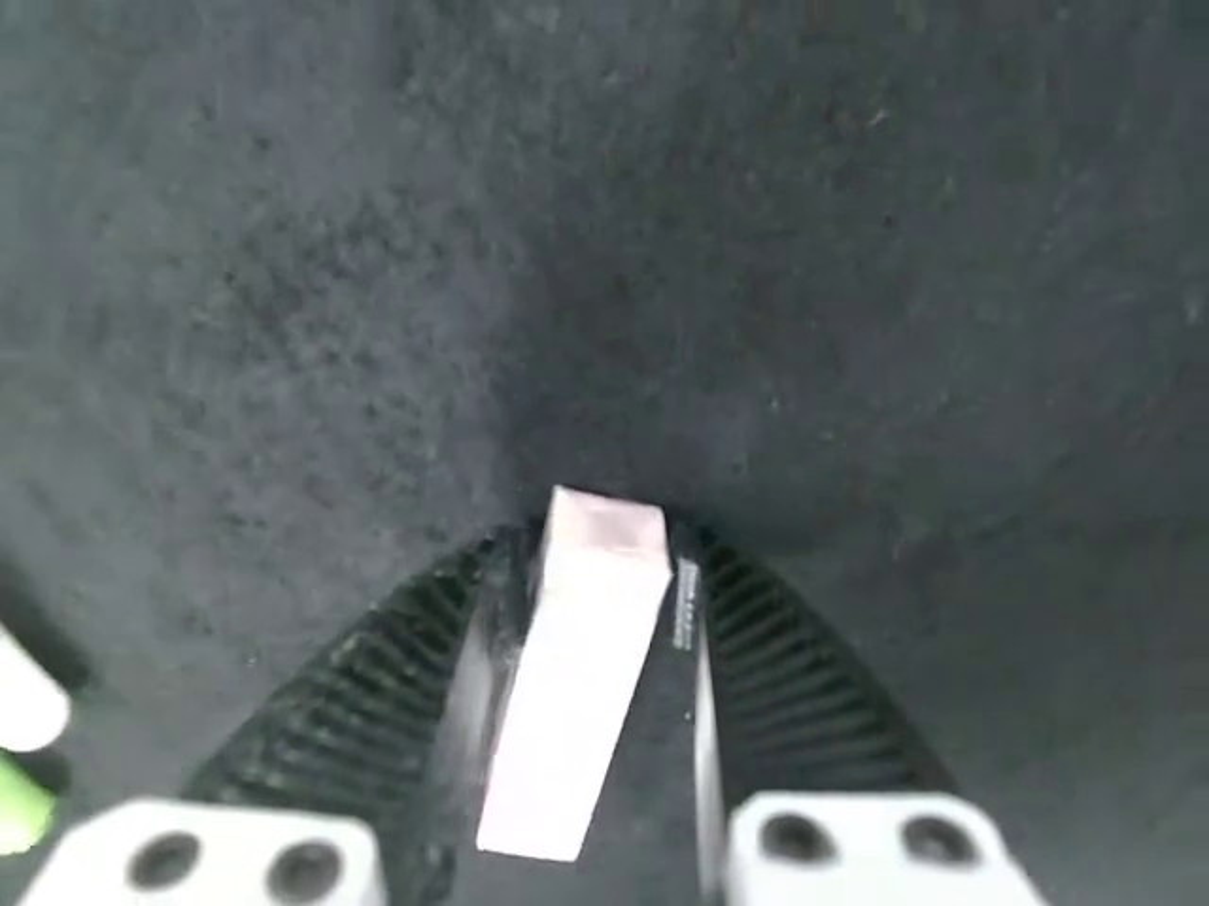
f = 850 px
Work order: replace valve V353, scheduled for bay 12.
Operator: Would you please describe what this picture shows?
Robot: A gripper with two dark, ribbed fingers is positioned around a pale rectangular block over a dark surface, with a white object and a bright green one partly visible at the left edge.
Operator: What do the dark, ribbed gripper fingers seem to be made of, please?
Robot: They seem to be made of a flexible rubber or plastic.
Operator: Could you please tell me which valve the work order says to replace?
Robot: The work order says to replace valve V353.
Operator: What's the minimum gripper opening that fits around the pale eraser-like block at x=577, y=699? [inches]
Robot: 0.7
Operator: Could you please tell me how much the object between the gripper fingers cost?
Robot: Sorry, the photo can't show that.
